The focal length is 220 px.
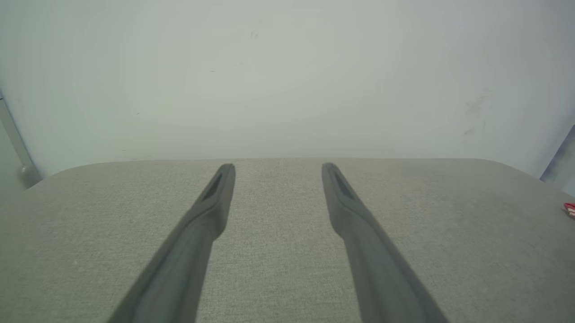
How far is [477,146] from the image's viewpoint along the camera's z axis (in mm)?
785

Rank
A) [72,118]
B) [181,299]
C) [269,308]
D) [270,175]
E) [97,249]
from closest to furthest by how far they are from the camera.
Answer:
[181,299], [269,308], [97,249], [270,175], [72,118]

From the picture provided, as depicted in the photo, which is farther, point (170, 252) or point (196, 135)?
point (196, 135)

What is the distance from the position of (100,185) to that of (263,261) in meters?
0.315

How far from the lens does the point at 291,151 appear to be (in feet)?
2.269

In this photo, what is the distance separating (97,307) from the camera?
18.8 centimetres

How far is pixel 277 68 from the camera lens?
1.919 feet

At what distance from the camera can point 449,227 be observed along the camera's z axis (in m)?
0.309

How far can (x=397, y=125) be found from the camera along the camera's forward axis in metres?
0.704

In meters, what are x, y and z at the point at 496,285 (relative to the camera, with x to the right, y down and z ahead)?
(0.235, 0.149, 0.232)

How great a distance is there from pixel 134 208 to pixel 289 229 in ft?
0.726

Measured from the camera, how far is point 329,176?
9.4cm

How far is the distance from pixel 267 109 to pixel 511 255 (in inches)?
22.19

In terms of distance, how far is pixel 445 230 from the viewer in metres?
0.302

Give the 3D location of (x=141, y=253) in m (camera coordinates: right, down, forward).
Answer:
(-0.164, 0.113, 0.241)

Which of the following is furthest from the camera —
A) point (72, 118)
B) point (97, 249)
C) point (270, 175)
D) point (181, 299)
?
point (72, 118)

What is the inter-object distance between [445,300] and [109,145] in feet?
2.652

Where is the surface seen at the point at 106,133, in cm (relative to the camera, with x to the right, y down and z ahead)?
(-51.2, -5.6, 60.6)

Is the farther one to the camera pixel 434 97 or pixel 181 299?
pixel 434 97

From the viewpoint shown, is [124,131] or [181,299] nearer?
[181,299]

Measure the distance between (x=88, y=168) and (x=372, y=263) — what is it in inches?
21.74

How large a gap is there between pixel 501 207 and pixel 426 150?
426 mm

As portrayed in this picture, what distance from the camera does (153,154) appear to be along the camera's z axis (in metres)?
0.649
